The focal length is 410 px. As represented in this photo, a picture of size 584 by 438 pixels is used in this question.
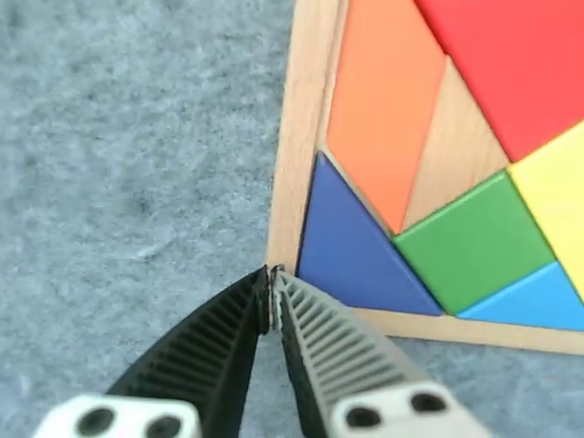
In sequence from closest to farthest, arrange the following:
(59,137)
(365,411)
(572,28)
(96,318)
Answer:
(365,411)
(572,28)
(59,137)
(96,318)

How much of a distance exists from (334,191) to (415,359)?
0.073 metres

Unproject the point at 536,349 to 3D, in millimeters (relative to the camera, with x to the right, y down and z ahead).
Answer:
(83, 44, 140)

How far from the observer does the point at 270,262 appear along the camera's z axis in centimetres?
13.3

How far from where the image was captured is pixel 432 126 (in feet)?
0.365

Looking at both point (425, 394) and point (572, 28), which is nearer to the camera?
point (425, 394)

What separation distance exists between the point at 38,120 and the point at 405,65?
0.336 ft

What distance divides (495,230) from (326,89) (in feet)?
0.211

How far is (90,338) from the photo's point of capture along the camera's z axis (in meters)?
0.151

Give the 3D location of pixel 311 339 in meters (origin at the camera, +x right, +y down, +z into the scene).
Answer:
(0.005, 0.028, 0.096)

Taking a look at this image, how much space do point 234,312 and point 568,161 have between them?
0.097m

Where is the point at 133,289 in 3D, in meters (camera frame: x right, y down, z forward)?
(-0.054, 0.024, 0.141)

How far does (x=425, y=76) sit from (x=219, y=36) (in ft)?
0.177

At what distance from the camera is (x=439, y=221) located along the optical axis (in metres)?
0.122

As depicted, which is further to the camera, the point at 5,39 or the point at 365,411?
the point at 5,39

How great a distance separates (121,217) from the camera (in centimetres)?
13.0

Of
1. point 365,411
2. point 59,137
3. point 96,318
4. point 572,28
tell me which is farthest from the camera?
point 96,318

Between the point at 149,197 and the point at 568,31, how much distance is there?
11.9cm

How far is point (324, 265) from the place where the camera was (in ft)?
0.424

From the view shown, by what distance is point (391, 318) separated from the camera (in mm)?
137

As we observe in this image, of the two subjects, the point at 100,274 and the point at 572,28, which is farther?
the point at 100,274

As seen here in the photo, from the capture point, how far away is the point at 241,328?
0.103 meters

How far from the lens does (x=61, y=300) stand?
0.473ft
